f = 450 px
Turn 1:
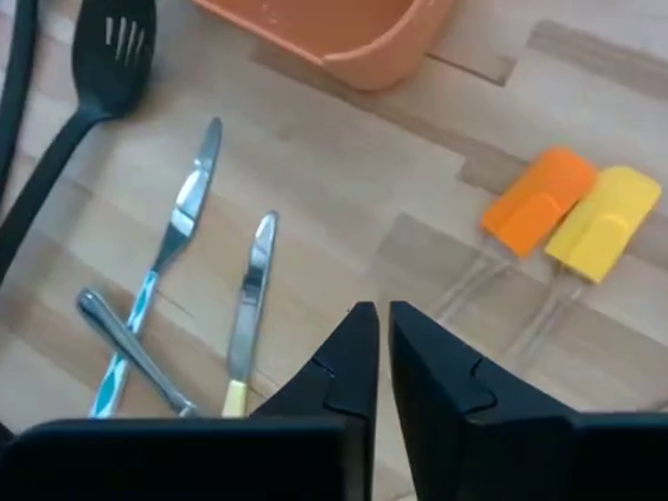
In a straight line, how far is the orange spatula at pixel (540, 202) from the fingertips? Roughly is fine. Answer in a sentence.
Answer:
It measures 17 cm.
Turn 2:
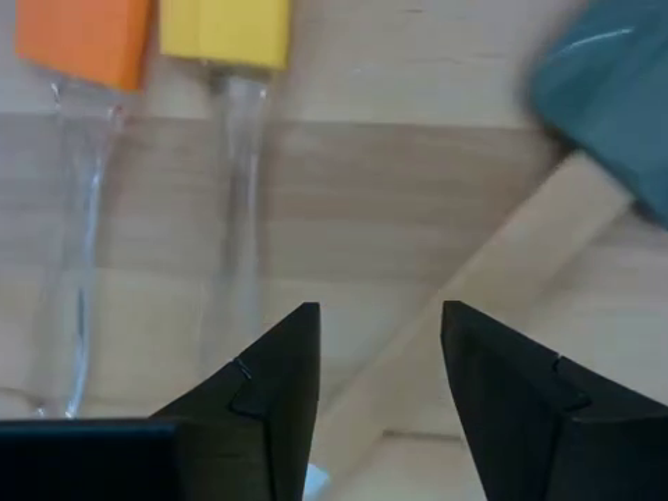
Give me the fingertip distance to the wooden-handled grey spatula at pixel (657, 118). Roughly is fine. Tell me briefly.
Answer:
About 8 cm from the wooden-handled grey spatula at pixel (657, 118).
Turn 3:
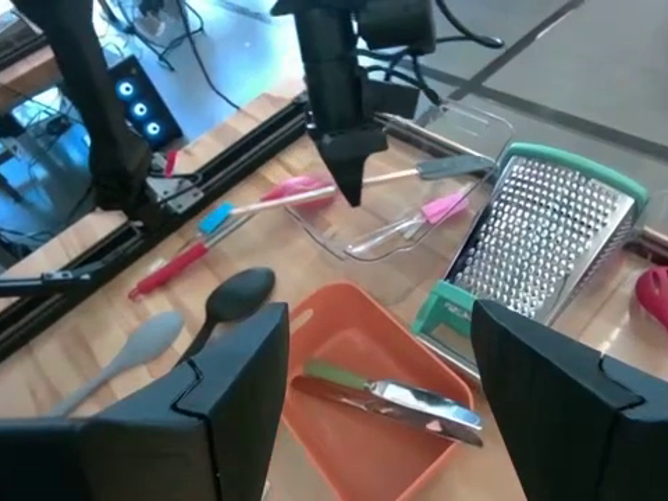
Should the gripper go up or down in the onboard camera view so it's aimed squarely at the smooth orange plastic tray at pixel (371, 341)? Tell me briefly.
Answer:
Down, in the image.
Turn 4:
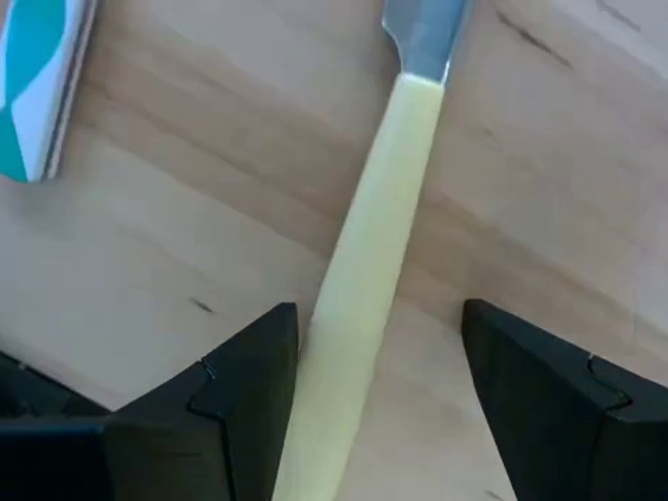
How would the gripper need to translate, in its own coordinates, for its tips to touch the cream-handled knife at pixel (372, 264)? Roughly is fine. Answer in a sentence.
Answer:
The move is 1 cm to the left, 2 cm up and 1 cm back.
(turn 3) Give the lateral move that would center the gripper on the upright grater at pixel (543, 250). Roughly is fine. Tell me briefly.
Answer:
Close to 17 cm to the right.
